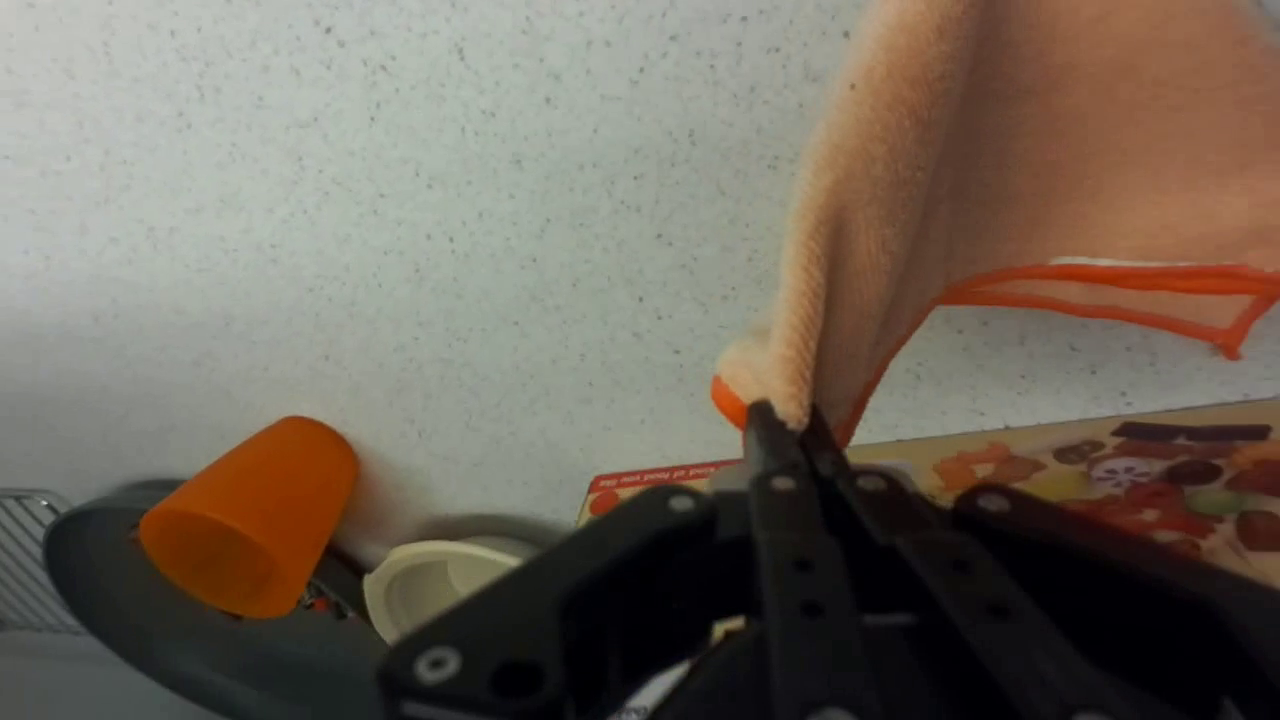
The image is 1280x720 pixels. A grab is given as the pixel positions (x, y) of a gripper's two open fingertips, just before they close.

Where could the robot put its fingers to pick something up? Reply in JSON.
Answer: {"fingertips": [[176, 466], [335, 566]]}

